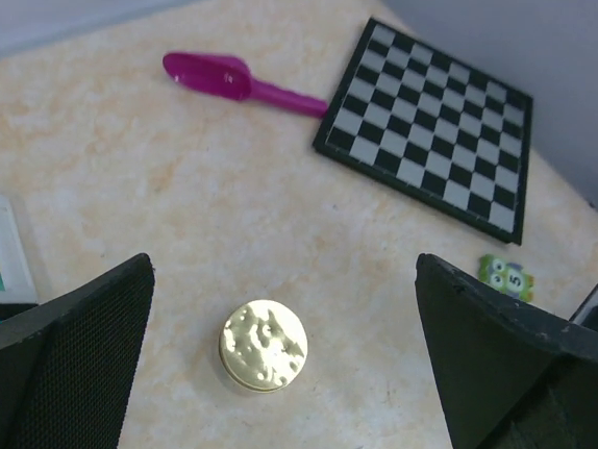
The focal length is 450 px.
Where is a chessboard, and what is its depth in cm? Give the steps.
Pixel: (425, 124)
Opposite edges: (339, 82), (526, 172)
Size in pixels = √((526 - 339)² + (172 - 82)²) = 208 px
Physical size ≈ 31.6 cm
Depth = focal length · physical size / size in pixels = 450 · 31.6 / 208 = 68.4 cm
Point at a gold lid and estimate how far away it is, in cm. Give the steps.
Pixel: (263, 340)
Opposite edges: (263, 300), (263, 391)
Size in pixels = 391 - 300 = 91 px
Physical size ≈ 8.1 cm
Depth = focal length · physical size / size in pixels = 450 · 8.1 / 91 = 40.1 cm
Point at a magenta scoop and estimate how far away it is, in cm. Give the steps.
Pixel: (214, 74)
Opposite edges: (163, 61), (312, 97)
Size in pixels = √((312 - 163)² + (97 - 61)²) = 153 px
Physical size ≈ 20.6 cm
Depth = focal length · physical size / size in pixels = 450 · 20.6 / 153 = 60.6 cm
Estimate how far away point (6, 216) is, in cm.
44.4
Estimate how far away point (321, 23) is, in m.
0.760
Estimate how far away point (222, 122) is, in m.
0.610
